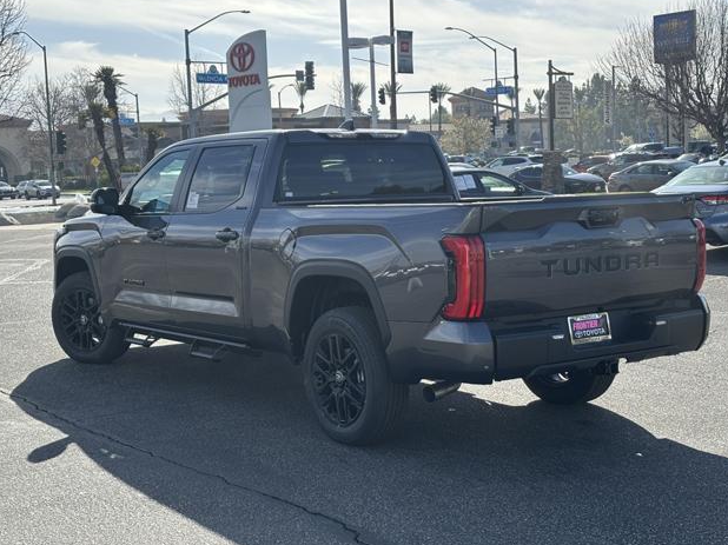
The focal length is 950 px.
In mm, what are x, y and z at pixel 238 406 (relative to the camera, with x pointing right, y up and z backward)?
(-911, -975, -6931)

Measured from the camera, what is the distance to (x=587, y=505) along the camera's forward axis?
4.66m

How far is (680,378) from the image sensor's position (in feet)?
24.2

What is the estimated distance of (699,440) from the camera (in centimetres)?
570

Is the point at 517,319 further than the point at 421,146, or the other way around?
the point at 421,146

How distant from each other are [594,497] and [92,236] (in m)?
5.00

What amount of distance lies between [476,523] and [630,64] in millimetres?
41961

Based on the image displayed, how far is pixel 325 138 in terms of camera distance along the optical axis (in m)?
6.83

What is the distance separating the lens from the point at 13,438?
6.17 m

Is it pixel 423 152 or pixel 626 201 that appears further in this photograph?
pixel 423 152

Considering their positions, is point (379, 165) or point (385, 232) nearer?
point (385, 232)

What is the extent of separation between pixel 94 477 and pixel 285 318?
1.52m

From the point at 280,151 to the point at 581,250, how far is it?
7.65ft

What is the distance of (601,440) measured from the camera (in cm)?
579

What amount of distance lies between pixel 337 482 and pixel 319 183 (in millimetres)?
2370

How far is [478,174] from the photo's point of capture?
63.2 feet

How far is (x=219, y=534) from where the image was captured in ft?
14.5

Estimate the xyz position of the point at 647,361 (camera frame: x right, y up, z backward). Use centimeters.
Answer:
(241, -76, -811)

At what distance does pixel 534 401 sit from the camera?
22.5 feet

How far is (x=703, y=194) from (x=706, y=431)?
9424 mm

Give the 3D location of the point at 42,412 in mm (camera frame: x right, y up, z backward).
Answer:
(-2303, -1005, -6849)

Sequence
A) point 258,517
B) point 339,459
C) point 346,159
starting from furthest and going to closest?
1. point 346,159
2. point 339,459
3. point 258,517

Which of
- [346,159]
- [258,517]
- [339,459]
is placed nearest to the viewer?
[258,517]
